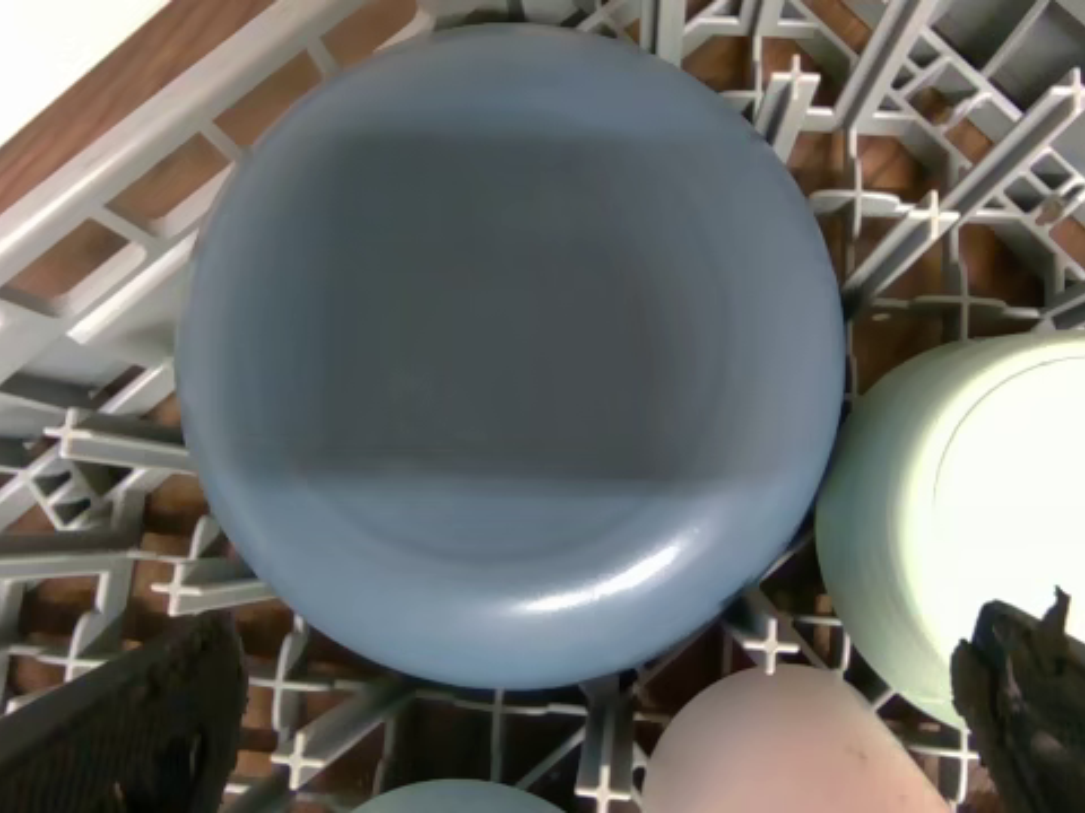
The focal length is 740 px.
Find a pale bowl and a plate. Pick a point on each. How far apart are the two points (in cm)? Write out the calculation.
Pale bowl: pixel (1074, 520), depth ≈ 17.3 cm
Plate: pixel (507, 339), depth ≈ 18.0 cm
Gap across the image ≈ 14.2 cm
Depth gap = 18.0 - 17.3 = 0.7 cm
Total distance = √(gap across the image² + depth gap²) = √(14.2² + 0.7²) = 14.2 cm
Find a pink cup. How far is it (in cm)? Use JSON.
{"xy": [778, 759], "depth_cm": 17.7}
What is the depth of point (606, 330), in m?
0.180
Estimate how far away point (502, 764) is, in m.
0.249
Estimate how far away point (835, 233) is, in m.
0.270
